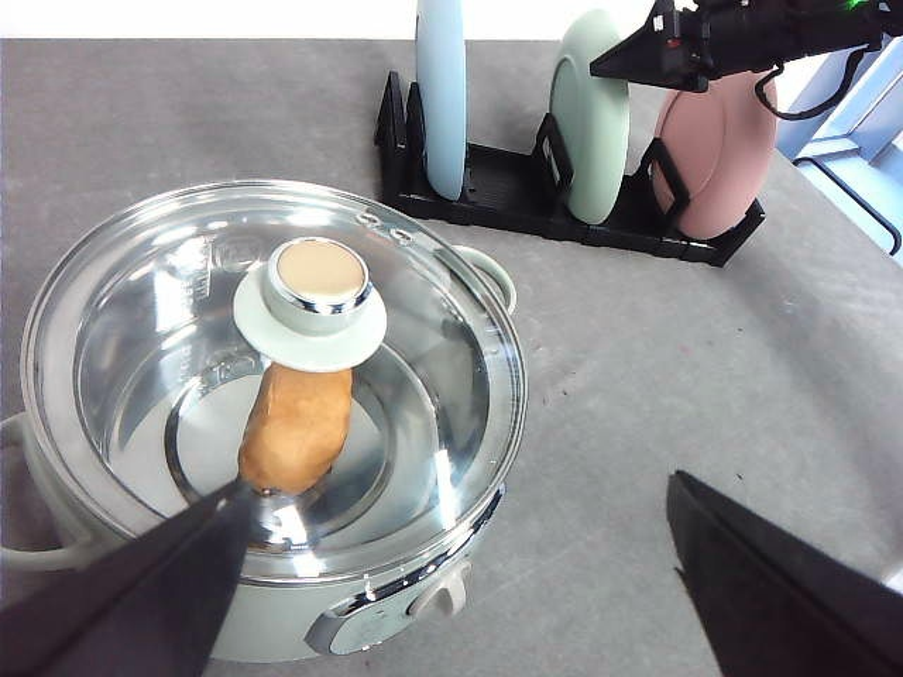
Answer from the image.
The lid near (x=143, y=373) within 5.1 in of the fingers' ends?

Nope

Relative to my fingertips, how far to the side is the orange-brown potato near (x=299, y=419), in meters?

Left by 0.087 m

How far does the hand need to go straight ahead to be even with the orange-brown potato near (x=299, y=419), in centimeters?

Approx. 19.9 cm

